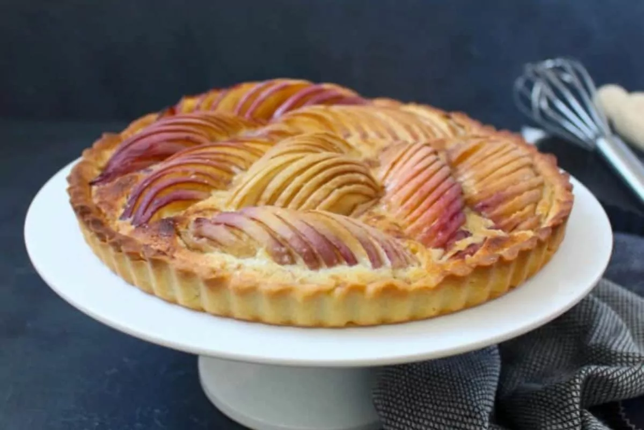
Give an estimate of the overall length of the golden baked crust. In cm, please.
24.5 cm
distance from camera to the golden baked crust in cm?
59.6 cm
